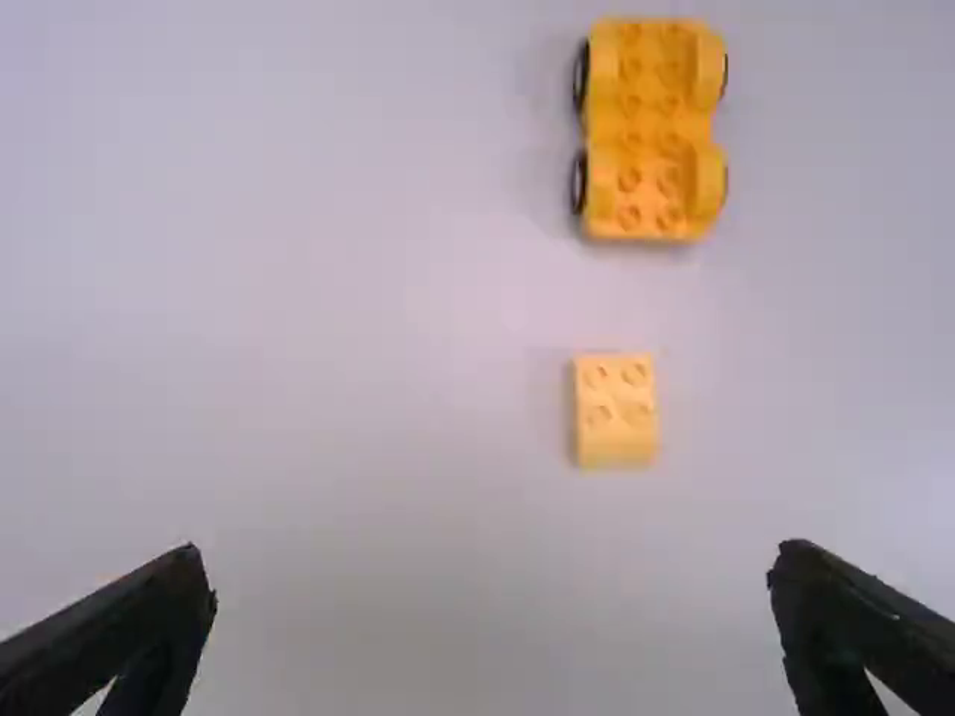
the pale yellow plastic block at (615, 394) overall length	48 mm
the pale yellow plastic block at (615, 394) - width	33 mm
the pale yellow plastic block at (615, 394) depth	243 mm
